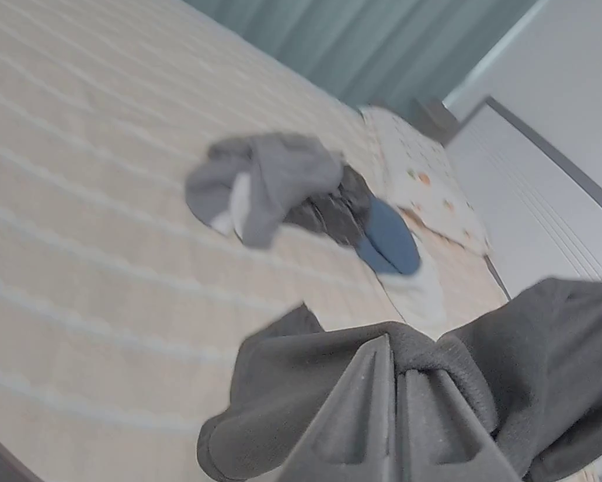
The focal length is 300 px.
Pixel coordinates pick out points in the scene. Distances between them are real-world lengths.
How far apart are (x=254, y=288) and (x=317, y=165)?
22.4 centimetres

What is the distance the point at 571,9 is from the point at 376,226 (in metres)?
1.486

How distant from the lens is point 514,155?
0.896 m

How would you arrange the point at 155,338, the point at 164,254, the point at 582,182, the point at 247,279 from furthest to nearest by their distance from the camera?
the point at 582,182
the point at 247,279
the point at 164,254
the point at 155,338

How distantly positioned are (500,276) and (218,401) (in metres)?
0.871

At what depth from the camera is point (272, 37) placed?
1.294 metres

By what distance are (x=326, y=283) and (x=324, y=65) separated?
1.291 meters

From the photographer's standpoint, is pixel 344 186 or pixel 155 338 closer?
pixel 155 338

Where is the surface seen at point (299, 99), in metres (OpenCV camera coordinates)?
(-0.023, -0.464, 0.950)

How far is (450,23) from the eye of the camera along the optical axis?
115.0 cm

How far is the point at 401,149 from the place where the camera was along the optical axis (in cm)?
91.8

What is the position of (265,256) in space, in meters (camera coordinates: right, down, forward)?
(-0.053, 0.024, 0.469)

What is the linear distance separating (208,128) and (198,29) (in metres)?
0.572

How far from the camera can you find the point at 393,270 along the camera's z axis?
21.33 inches

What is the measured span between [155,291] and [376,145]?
34.25 inches

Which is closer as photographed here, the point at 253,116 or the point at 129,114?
the point at 129,114

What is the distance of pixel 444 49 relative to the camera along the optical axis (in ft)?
4.141

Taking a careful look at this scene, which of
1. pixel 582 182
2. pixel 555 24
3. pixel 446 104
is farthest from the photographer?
pixel 446 104

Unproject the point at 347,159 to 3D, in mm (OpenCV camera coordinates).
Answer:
(128, -235, 851)

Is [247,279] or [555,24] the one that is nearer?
[247,279]

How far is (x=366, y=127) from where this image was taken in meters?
1.129

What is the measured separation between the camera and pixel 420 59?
1338mm

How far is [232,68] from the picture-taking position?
818mm
